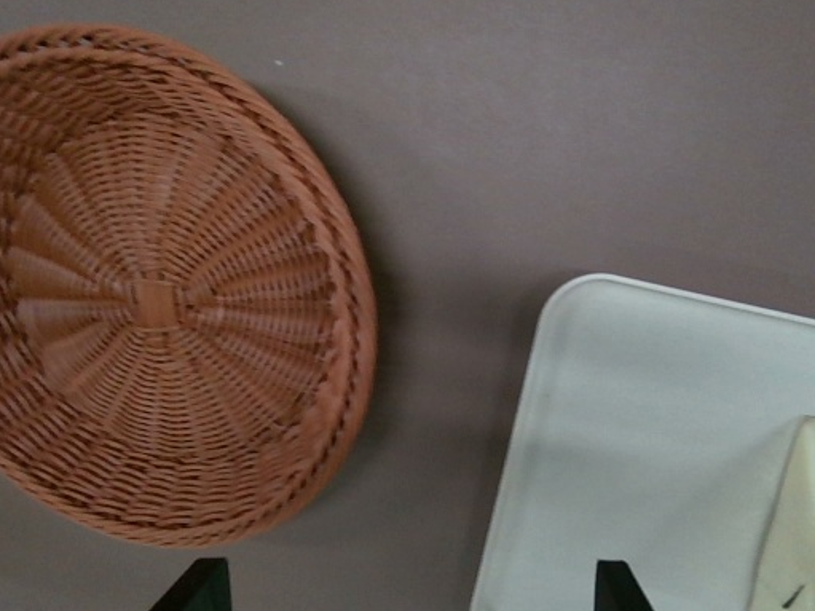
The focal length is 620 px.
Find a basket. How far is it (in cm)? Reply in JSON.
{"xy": [163, 297], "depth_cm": 38.2}
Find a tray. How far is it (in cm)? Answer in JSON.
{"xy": [667, 399], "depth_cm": 36.3}
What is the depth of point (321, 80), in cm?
34.3
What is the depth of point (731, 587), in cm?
39.2
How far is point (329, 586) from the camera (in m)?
0.439
